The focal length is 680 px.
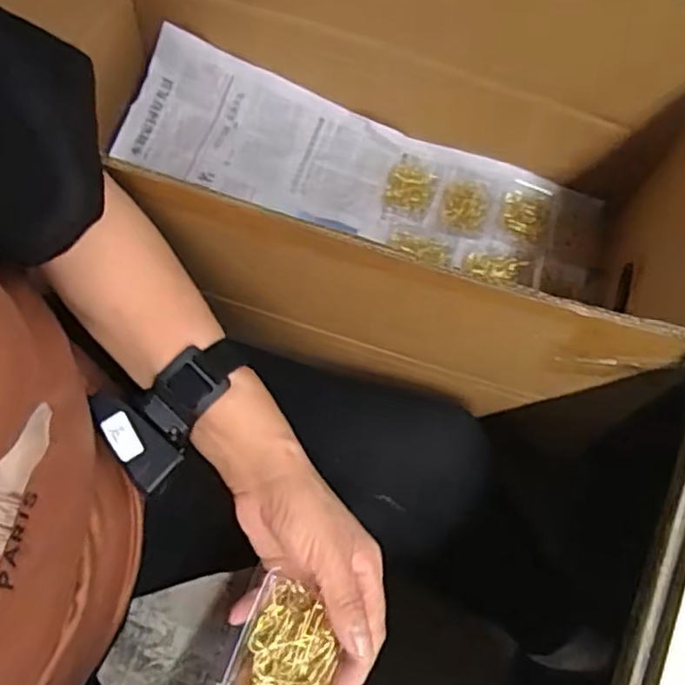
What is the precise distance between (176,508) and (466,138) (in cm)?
51.5

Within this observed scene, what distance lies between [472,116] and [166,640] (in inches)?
31.99

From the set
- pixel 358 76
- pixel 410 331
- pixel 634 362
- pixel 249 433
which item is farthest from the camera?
pixel 358 76

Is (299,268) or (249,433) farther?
(299,268)

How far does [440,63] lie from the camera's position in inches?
27.22

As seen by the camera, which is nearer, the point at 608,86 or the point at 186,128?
the point at 608,86

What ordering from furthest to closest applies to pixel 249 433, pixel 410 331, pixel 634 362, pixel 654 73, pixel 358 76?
pixel 358 76 > pixel 654 73 > pixel 410 331 > pixel 634 362 > pixel 249 433

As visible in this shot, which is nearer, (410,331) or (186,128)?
(410,331)

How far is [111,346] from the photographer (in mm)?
419

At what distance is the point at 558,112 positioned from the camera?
0.69 m

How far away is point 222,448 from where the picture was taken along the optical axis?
0.41 metres

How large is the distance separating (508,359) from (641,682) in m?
0.23

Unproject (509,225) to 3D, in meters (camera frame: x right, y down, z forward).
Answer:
(0.184, -0.129, 0.748)

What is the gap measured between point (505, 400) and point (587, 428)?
2.79 inches

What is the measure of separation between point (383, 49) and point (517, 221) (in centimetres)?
23.4

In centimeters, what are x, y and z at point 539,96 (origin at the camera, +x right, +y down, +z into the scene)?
(19.7, -24.6, 68.1)

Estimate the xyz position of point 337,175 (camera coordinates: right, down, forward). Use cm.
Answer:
(-0.6, -19.4, 78.1)

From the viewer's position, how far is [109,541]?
1.426ft

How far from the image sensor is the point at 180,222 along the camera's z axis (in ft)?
1.54

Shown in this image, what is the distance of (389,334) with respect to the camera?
52.9cm

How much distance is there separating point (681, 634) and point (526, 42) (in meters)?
0.51

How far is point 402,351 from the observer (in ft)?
1.80

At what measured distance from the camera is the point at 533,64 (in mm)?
649
